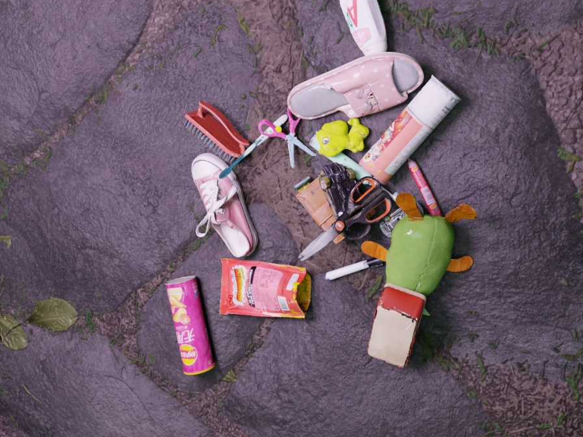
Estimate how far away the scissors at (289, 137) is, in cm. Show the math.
Edges: (265, 119), (292, 168)
Physical size across the line of sight ≈ 11.4 cm
Size in the image = √((292 - 265)² + (168 - 119)²) = 56 px
Focal length ≈ 600 px
Depth = focal length · physical size / size in the image = 600 · 11.4 / 56 = 122.1 cm
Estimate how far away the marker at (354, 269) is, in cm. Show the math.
Edges: (324, 277), (381, 260)
Physical size across the line of sight ≈ 12.2 cm
Size in the image = √((381 - 324)² + (277 - 260)²) = 59 px
Depth = focal length · physical size / size in the image = 600 · 12.2 / 59 = 124.1 cm
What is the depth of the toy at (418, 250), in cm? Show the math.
Edges: (369, 256), (469, 256)
Physical size across the line of sight ≈ 19.0 cm
Size in the image = 469 - 369 = 100 px
Depth = focal length · physical size / size in the image = 600 · 19.0 / 100 = 114.0 cm
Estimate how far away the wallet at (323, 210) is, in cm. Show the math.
Edges: (304, 184), (341, 243)
Physical size across the line of sight ≈ 14.0 cm
Size in the image = √((341 - 304)² + (243 - 184)²) = 70 px
Depth = focal length · physical size / size in the image = 600 · 14.0 / 70 = 120.0 cm
